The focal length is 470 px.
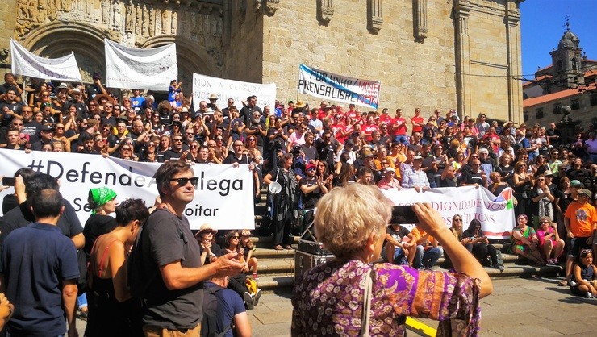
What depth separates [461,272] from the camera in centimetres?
173

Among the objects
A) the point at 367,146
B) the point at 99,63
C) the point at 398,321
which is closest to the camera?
the point at 398,321

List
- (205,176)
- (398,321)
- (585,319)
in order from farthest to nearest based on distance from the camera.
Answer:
(205,176), (585,319), (398,321)

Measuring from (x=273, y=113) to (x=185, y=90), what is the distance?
21.2 ft

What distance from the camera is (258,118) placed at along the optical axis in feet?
36.7

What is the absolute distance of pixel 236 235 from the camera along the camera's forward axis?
5.88 meters

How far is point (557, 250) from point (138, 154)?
8342 millimetres

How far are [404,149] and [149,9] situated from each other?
1179cm

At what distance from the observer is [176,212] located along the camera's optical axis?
2.76 meters

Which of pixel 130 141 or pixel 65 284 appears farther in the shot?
pixel 130 141

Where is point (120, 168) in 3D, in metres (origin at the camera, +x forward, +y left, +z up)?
(7.17, 2.72, -0.01)

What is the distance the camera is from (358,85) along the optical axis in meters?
16.0

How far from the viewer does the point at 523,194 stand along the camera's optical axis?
33.9ft

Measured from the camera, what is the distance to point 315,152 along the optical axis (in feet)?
32.8

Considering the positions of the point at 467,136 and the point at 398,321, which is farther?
the point at 467,136

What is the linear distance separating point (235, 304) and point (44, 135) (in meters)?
5.67

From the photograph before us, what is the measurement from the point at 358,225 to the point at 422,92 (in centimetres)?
1792

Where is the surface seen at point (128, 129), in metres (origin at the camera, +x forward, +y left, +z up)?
(9.60, 3.48, 0.80)

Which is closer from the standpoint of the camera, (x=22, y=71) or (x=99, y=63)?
(x=22, y=71)

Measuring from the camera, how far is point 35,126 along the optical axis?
28.8ft

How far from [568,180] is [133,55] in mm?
12132

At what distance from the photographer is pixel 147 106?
1201 centimetres

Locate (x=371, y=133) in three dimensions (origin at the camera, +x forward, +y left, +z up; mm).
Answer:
(13070, -2038, 980)
